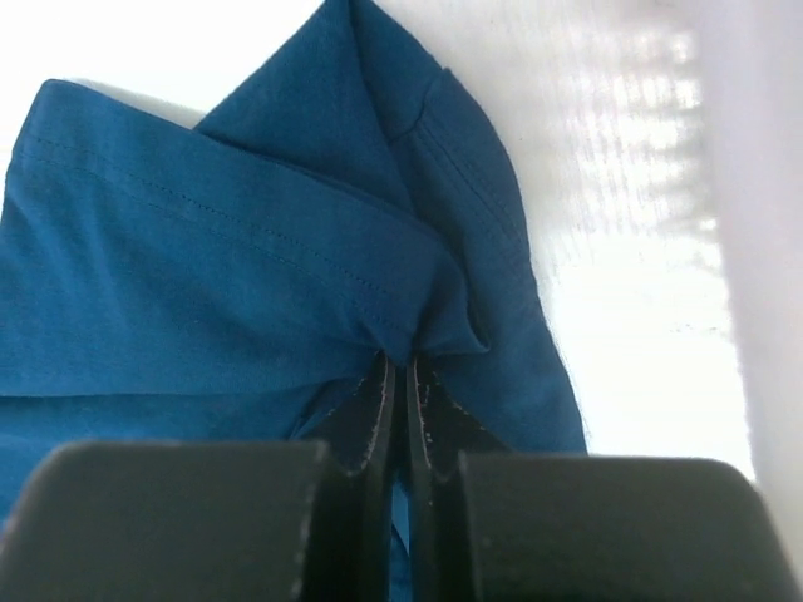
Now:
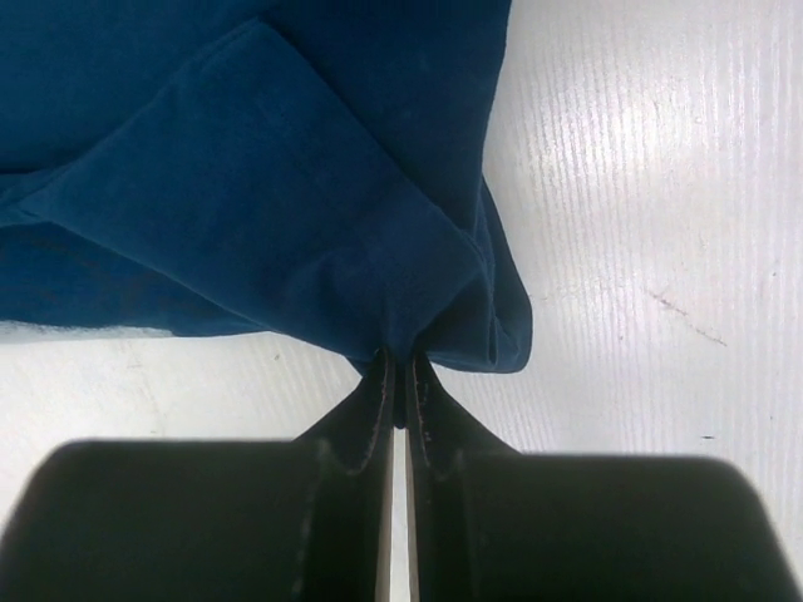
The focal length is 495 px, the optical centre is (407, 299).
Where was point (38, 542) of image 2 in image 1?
on the gripper
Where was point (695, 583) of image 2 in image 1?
on the gripper
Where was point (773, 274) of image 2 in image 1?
out of view
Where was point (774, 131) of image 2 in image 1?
out of view
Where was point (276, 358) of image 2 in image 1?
out of view
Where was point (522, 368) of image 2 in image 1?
out of view
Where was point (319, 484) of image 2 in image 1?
on the gripper
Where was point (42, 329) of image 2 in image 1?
out of view
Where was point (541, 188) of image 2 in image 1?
out of view
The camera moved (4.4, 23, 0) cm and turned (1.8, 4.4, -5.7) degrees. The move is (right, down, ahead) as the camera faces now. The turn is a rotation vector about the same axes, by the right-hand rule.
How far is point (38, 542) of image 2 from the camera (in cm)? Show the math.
In image 1: it moves with the camera, so can't triangulate
Depth by eye ≈ 3.0 cm
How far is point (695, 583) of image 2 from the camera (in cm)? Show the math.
In image 1: it moves with the camera, so can't triangulate
Depth by eye ≈ 2.9 cm
